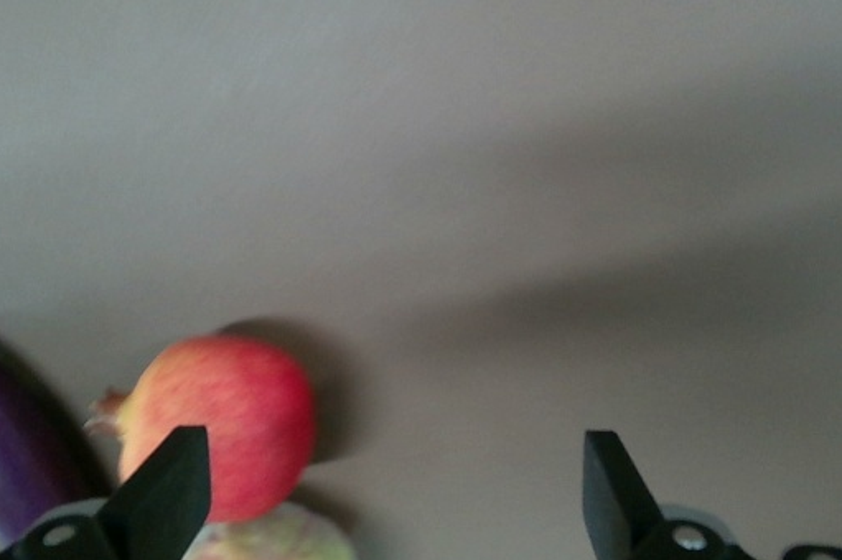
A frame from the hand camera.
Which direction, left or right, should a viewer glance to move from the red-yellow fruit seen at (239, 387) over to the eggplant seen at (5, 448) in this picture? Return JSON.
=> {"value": "left"}
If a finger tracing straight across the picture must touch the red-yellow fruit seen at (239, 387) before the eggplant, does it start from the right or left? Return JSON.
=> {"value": "right"}
